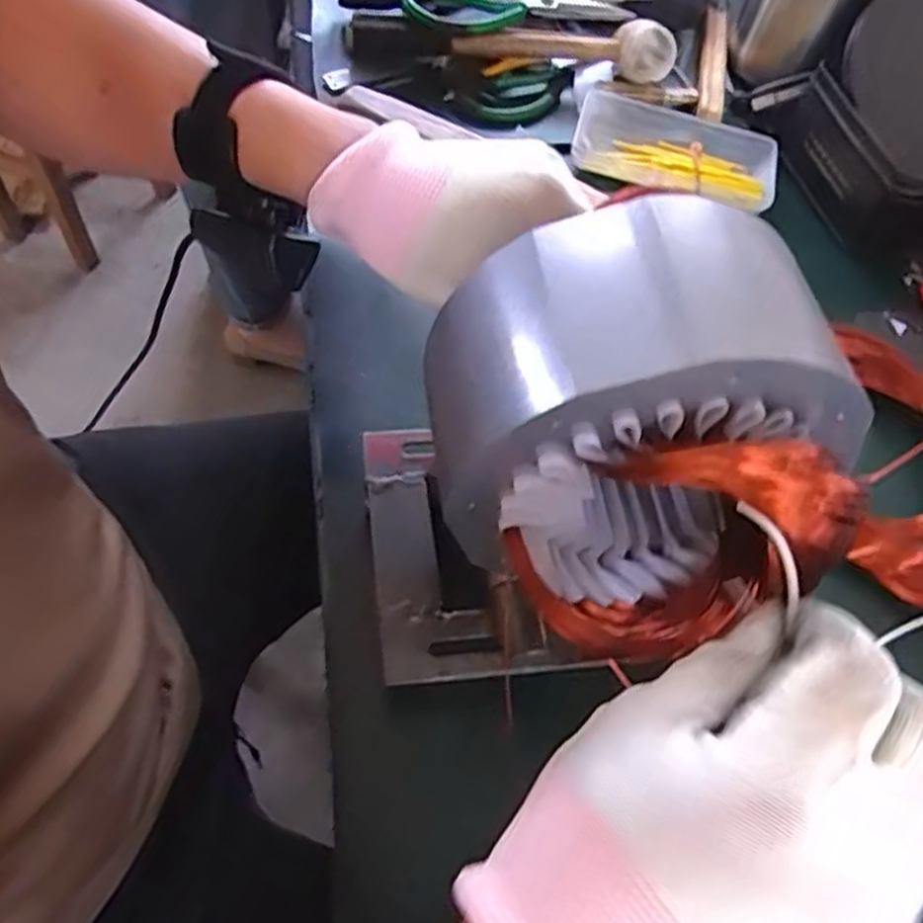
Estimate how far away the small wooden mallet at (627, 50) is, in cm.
62.4
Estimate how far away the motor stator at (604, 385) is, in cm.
27.9
